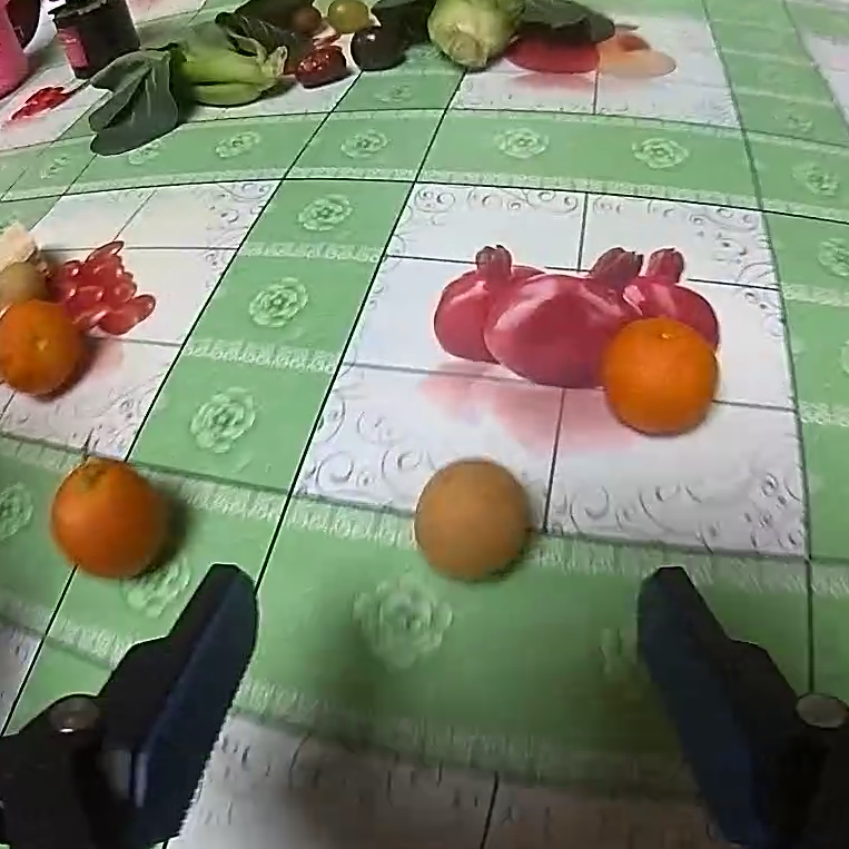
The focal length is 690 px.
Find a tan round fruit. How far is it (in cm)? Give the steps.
Pixel: (474, 523)
Edge pixels: (464, 461), (478, 579)
Apparent size = √((478 − 464)² + (579 − 461)²) = 119 px
Physical size ≈ 2.7 cm
Distance from the camera = focal length × physical size / apparent size = 690 × 2.7 / 119 = 15.7 cm
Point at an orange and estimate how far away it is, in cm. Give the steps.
Pixel: (660, 372)
Edge pixels: (601, 376), (718, 376)
Apparent size = 718 − 601 = 117 px
Physical size ≈ 3.0 cm
Distance from the camera = focal length × physical size / apparent size = 690 × 3.0 / 117 = 17.7 cm
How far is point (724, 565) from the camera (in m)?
0.15
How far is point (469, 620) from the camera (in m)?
0.15
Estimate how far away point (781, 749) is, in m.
0.07
